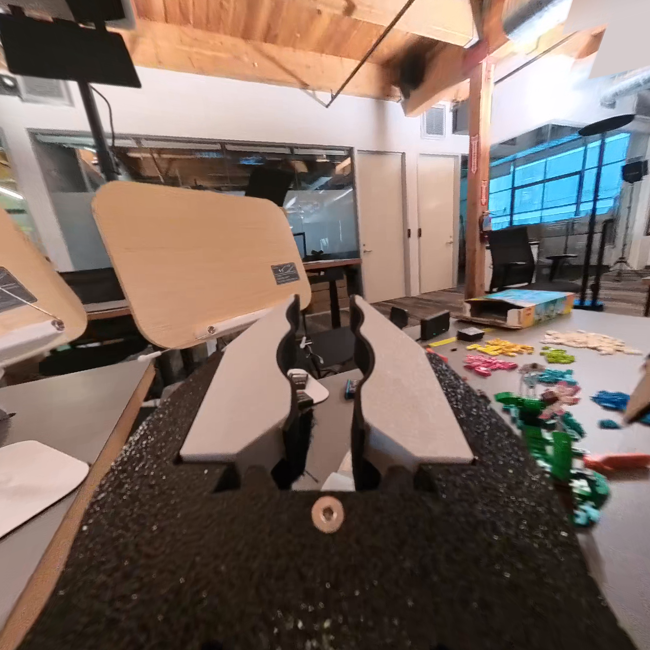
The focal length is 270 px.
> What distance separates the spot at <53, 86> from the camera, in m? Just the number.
2.7
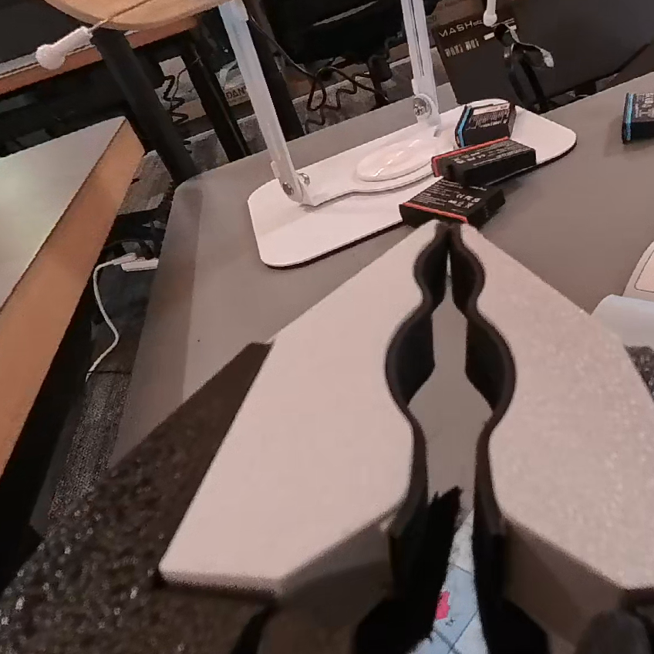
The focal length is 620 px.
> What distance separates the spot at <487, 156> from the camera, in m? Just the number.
0.4
